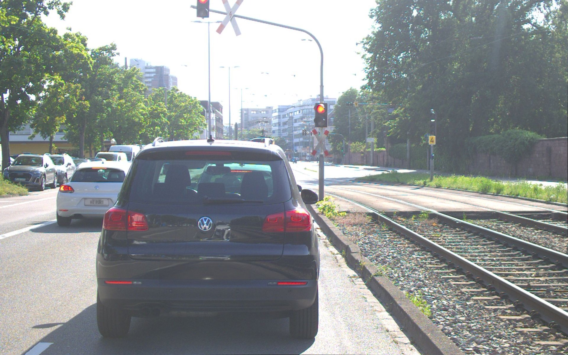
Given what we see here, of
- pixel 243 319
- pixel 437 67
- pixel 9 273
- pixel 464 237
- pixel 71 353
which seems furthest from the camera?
pixel 437 67

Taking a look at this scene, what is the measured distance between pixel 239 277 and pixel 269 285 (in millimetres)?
241

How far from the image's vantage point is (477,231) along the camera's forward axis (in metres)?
20.4

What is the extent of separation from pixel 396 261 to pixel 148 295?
764 cm

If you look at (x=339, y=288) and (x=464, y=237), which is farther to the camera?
(x=464, y=237)

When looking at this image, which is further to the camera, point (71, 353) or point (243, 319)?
point (243, 319)

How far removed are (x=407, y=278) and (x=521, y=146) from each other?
44.2 metres

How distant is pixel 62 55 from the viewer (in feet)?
161

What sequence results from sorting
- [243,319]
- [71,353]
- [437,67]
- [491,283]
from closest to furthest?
[71,353] → [243,319] → [491,283] → [437,67]

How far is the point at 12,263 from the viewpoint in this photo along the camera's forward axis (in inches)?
560

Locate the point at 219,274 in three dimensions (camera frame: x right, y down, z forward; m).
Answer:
(-0.48, 0.76, 7.73)

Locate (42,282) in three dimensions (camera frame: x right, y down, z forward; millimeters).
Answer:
(-2875, 1295, 12177)

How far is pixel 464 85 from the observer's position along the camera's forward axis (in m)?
69.1

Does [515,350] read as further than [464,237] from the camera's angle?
No

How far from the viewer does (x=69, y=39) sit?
4969cm

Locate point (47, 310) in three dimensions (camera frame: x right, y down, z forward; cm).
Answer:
(-231, 134, 998)

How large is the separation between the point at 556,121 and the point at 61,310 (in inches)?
2542

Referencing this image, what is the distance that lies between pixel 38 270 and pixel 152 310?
597cm

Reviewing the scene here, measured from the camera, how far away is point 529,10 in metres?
69.7

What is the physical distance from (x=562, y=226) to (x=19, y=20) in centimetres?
2810

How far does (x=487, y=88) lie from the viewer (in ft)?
222

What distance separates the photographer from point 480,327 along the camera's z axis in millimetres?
9273

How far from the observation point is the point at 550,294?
11.5 metres
